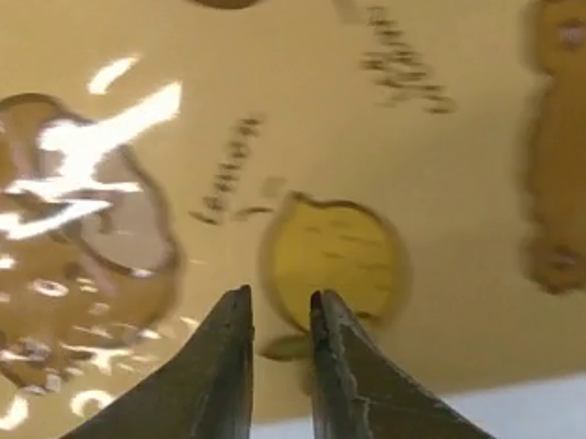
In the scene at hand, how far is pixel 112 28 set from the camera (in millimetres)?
151

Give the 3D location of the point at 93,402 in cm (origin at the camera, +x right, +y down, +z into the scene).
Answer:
(-4.3, 3.9, 17.2)

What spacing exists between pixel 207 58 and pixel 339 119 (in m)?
0.028

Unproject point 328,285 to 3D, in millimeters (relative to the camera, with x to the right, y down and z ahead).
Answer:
(7, 14, 168)

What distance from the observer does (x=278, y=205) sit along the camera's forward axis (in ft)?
0.536

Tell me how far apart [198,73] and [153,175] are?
2.2 centimetres

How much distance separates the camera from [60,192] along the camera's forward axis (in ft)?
0.525

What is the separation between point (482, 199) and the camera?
0.161 meters

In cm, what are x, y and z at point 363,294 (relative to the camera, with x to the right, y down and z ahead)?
(1.5, 1.6, 16.8)

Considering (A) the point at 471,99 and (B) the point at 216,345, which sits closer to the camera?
(B) the point at 216,345

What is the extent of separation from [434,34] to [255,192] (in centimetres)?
4.6

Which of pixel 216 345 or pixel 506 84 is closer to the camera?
pixel 216 345

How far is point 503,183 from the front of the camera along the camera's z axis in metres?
0.160

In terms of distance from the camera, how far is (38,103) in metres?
0.155

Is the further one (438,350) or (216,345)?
(438,350)

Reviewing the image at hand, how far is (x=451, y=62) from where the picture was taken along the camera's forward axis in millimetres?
153

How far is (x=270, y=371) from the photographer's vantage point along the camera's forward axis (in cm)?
17.5

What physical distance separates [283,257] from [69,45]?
59 millimetres

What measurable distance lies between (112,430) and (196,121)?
8.5 cm

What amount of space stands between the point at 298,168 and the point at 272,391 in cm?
5.0

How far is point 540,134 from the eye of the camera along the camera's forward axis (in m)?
0.158
